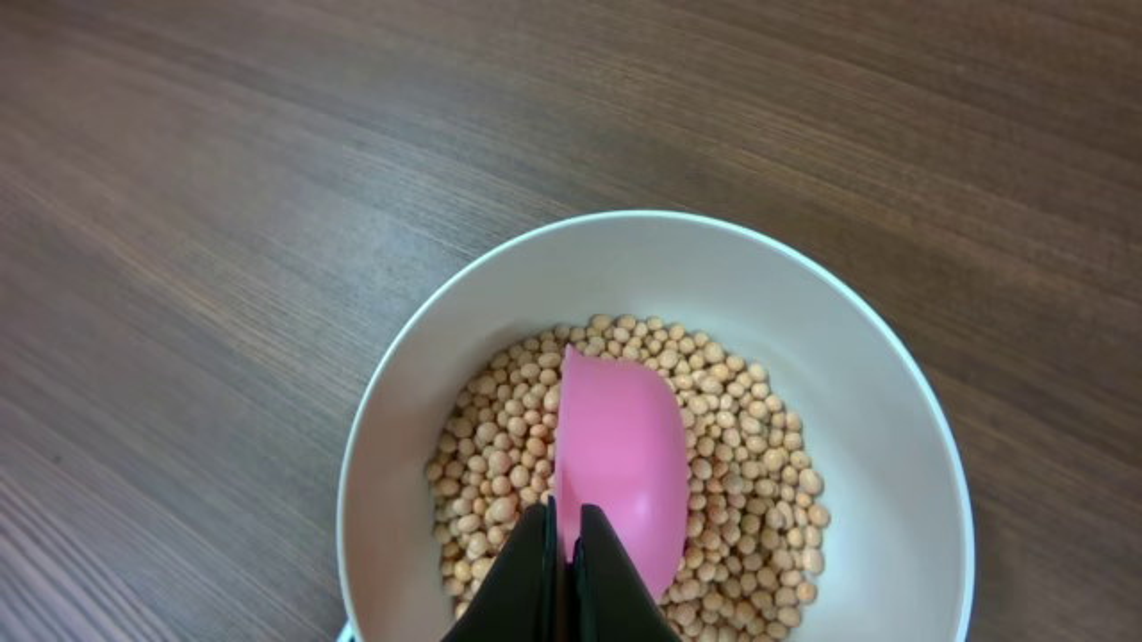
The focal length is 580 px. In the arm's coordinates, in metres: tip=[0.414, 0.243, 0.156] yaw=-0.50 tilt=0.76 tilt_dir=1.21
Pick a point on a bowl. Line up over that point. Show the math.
Bowl: pixel (675, 266)
Spot straight below the gripper: (615, 520)
Error right in the picture ≈ 0.026 m
Error up in the picture ≈ 0.082 m
Picture right, in the arm's axes = (cos(yaw), sin(yaw)) = (cos(-0.50), sin(-0.50)) = (0.878, -0.479)
Picture up, in the arm's axes = (-sin(yaw), cos(yaw)) = (0.479, 0.878)
Move = error right × picture right + error up × picture up = 0.026 × (0.878, -0.479) + 0.082 × (0.479, 0.878) = (0.062, 0.060) m
Goal = tip + move = (0.414, 0.243) + (0.062, 0.060) = (0.476, 0.303) m
Distance to move = √(0.062² + 0.060²) = 0.086 m
Lined up before moving (within 0.02 m)? 0.086 ≥ 0.02, so no
